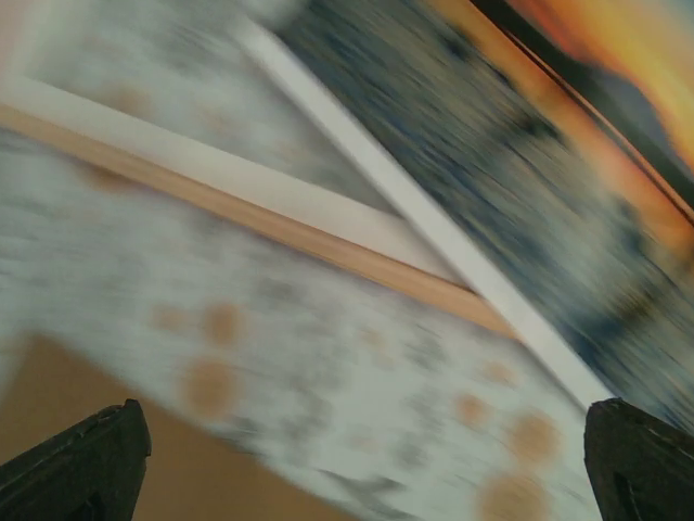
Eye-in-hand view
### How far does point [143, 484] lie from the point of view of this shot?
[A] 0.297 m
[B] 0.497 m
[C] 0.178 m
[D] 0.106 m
[A] 0.297 m

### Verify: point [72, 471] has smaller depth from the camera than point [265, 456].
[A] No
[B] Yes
[B] Yes

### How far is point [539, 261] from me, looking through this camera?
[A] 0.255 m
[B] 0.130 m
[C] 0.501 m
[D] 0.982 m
[A] 0.255 m

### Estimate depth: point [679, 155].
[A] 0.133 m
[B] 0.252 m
[B] 0.252 m

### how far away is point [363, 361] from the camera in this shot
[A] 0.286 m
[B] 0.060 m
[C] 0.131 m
[A] 0.286 m

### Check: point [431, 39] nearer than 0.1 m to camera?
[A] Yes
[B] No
[B] No

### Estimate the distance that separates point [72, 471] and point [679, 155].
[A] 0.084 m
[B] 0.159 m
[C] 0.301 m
[C] 0.301 m

